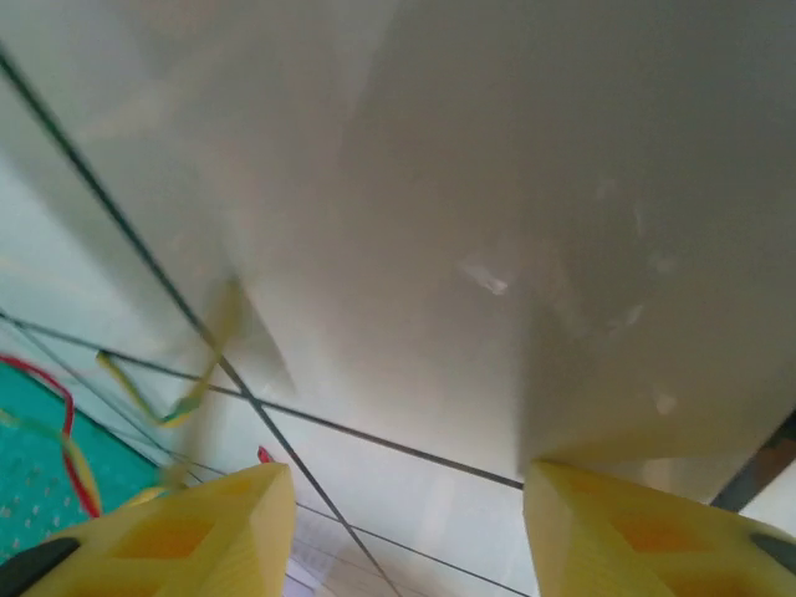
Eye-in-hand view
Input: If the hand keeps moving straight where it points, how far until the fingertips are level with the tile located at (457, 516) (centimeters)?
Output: 2.6
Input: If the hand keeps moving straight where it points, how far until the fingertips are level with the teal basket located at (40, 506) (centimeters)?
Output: 8.3
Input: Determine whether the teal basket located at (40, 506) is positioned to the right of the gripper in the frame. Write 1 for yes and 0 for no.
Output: 0
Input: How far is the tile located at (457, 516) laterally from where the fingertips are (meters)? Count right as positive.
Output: +0.014
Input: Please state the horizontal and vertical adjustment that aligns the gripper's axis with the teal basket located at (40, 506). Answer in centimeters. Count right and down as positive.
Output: (-15.9, +10.3)
